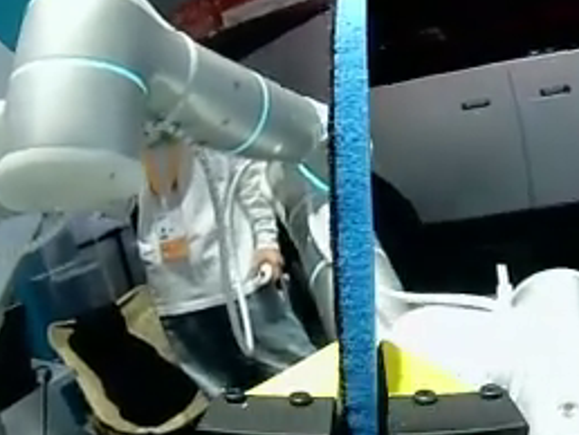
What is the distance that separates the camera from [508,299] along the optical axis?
0.381 metres

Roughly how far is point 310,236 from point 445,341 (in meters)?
0.249

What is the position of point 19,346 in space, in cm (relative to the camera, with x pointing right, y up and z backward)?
(-64.5, -31.2, -96.8)

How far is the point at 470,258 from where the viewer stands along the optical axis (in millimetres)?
2510

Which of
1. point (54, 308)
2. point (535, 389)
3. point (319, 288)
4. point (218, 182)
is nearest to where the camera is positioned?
point (535, 389)

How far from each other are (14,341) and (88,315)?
927mm

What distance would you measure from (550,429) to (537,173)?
2271 mm

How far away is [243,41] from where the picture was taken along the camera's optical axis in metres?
2.904

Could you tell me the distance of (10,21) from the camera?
204.7 centimetres

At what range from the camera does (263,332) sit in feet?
4.413

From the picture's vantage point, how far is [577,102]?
2.015 m

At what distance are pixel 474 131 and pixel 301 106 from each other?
1998 mm

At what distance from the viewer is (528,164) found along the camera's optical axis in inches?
87.72

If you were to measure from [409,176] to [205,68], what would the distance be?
2.233 meters

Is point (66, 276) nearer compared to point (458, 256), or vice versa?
point (66, 276)

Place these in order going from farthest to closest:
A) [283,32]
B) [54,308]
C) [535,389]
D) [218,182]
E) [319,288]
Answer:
[283,32]
[54,308]
[218,182]
[319,288]
[535,389]

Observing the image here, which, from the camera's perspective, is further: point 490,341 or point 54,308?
point 54,308

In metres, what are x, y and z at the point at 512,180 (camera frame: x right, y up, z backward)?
(1.161, 0.183, -2.292)

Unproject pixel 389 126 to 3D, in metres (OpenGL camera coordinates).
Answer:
(0.538, 0.494, -2.514)

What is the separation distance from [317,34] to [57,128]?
99.87 inches

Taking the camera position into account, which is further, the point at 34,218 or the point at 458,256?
the point at 458,256

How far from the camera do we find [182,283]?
1345mm

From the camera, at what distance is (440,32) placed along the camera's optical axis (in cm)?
231.4
